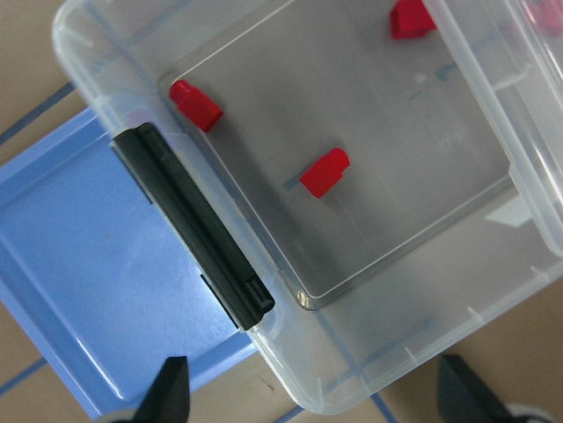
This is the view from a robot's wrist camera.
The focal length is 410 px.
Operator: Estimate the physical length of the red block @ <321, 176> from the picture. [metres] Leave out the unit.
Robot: 0.058
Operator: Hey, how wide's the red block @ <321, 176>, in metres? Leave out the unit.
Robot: 0.031
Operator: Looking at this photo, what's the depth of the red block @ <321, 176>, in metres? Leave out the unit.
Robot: 0.453
